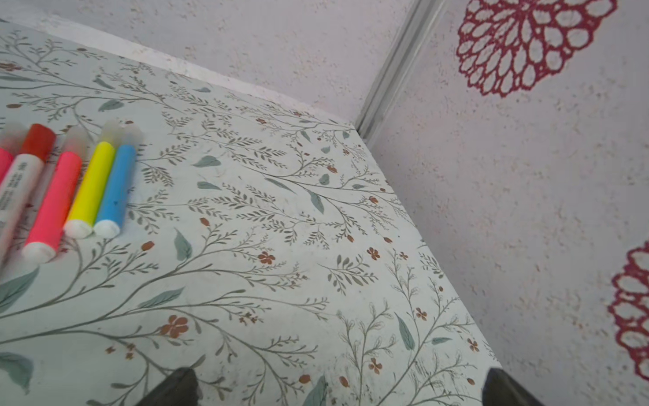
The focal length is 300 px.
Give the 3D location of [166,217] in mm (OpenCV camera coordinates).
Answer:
(-135, 12, 263)

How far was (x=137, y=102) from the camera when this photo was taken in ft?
1.202

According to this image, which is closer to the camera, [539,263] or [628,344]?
[628,344]

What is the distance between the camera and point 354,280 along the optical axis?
11.59 inches

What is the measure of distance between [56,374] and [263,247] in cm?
15.3

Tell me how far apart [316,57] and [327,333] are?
45.9cm

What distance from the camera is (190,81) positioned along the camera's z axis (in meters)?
0.456

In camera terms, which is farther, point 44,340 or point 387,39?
point 387,39

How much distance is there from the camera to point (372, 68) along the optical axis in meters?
0.583

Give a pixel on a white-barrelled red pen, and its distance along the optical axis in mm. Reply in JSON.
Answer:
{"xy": [4, 211], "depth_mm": 201}

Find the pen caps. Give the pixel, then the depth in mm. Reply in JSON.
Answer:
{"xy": [74, 138], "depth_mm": 270}

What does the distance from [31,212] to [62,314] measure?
0.284 feet

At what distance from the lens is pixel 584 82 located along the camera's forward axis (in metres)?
0.306

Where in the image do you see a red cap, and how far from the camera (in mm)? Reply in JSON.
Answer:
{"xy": [38, 140], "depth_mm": 252}

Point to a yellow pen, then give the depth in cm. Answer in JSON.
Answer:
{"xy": [93, 189], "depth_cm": 23.9}

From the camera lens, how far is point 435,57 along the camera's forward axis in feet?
1.662

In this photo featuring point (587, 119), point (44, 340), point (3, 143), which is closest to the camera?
point (44, 340)

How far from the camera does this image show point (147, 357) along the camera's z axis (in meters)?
0.182

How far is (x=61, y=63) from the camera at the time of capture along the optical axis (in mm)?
362

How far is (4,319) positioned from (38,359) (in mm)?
31

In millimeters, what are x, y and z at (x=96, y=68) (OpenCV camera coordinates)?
(-274, -151, 381)
